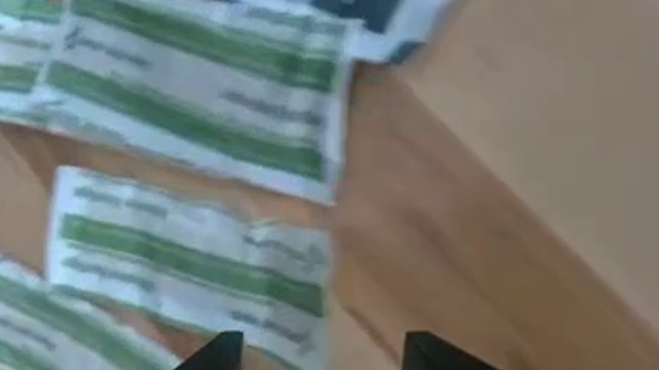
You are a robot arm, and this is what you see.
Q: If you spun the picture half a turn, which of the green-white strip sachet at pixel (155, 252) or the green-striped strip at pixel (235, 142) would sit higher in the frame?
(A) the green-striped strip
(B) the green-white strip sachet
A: (B)
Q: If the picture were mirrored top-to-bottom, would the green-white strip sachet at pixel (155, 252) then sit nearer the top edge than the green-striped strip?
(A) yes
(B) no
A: (A)
